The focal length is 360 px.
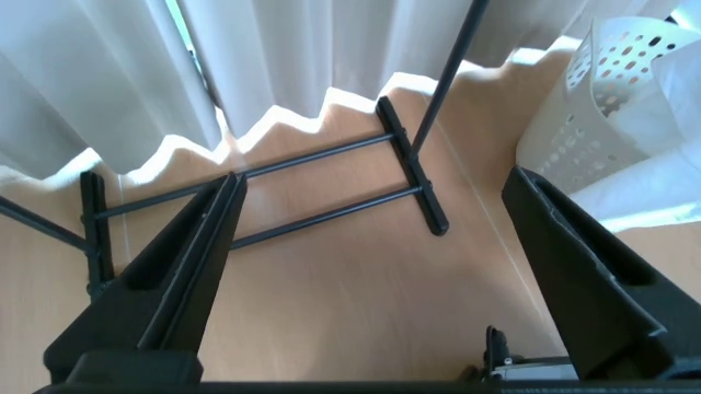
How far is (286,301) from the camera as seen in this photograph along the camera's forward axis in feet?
2.539

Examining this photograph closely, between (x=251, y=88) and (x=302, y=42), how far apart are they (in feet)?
0.560

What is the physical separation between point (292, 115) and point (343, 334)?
0.562 meters

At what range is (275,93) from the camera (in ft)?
2.880

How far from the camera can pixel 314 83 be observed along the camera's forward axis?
2.710ft

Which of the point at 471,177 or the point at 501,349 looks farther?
the point at 471,177

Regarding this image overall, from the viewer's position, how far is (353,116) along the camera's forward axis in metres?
0.987

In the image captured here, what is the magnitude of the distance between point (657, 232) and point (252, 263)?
0.997m

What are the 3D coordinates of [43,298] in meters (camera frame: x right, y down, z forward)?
(-0.641, 0.215, 0.745)

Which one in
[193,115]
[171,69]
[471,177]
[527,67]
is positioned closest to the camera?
[171,69]

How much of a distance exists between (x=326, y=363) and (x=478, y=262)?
0.410 metres

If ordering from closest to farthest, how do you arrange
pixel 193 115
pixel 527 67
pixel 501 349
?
1. pixel 501 349
2. pixel 193 115
3. pixel 527 67

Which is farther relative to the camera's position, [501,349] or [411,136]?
[411,136]

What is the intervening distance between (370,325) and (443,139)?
0.522 metres

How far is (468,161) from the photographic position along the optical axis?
0.948m

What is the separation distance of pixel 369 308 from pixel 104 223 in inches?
24.66

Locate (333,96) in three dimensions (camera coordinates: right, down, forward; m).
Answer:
(-0.041, -0.276, 0.993)

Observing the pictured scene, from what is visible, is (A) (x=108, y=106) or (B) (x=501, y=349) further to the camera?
(A) (x=108, y=106)

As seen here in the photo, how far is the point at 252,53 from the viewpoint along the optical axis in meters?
0.730

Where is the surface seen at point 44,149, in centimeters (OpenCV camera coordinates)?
(-64.6, -10.0, 75.5)

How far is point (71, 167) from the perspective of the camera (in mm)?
841

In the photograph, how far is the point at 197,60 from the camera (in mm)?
657

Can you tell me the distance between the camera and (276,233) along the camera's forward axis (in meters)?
0.820
